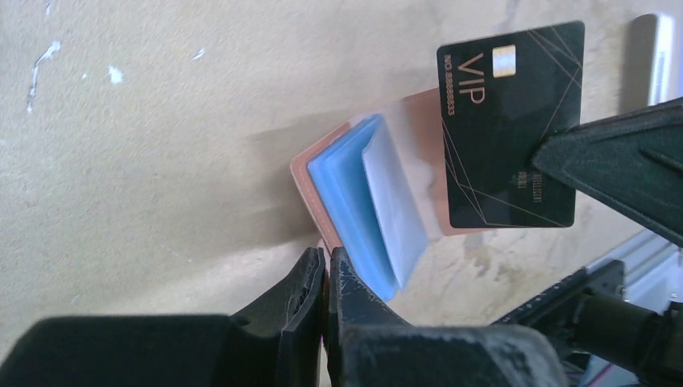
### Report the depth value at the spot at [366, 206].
around 189 millimetres

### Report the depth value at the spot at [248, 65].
around 176 millimetres

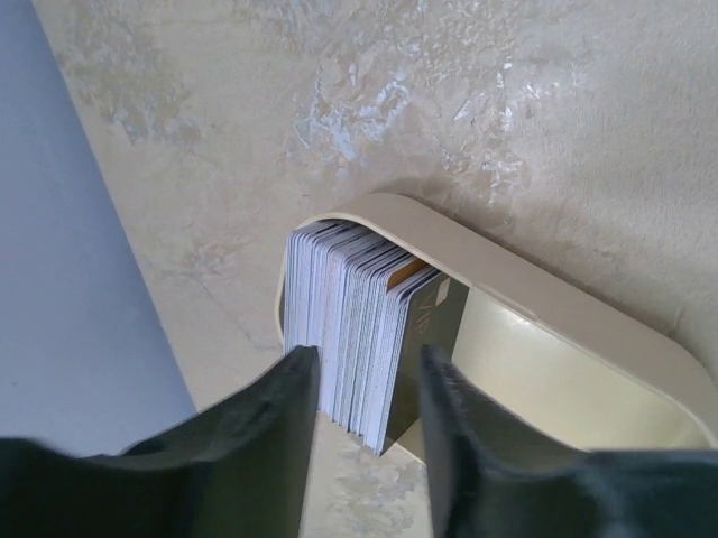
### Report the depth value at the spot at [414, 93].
around 200 millimetres

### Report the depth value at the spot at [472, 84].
around 184 millimetres

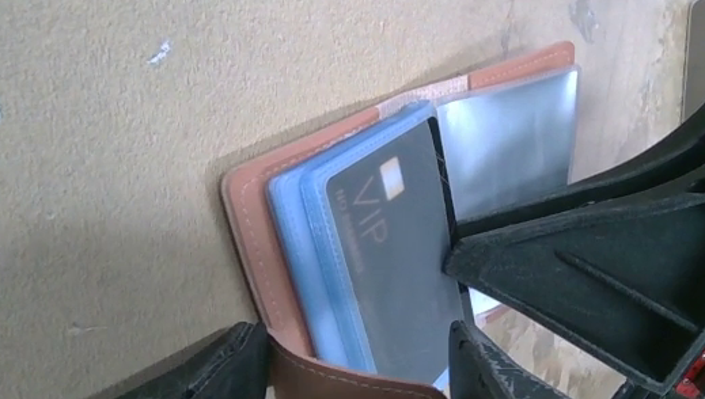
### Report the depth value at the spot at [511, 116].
around 220 millimetres

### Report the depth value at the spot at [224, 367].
around 106 millimetres

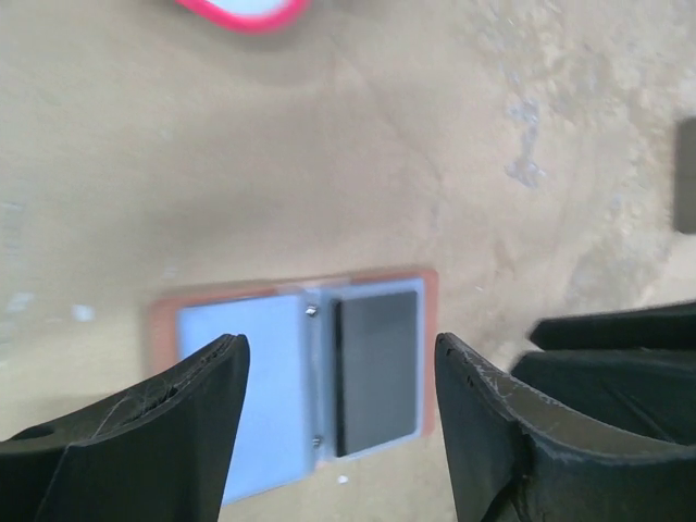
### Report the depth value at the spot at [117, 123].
around 191 millimetres

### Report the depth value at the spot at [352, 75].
around 240 millimetres

